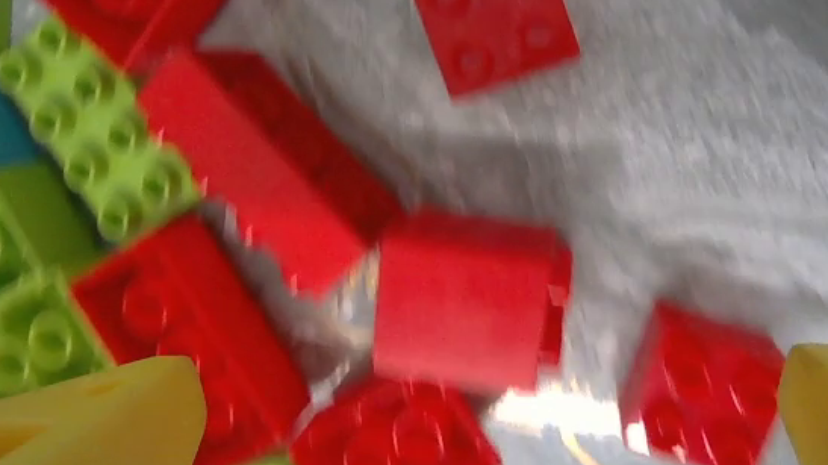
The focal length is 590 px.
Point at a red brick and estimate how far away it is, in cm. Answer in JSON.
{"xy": [466, 306], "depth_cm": 12.9}
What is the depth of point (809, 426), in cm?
8.7
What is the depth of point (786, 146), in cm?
14.5
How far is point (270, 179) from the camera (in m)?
0.132
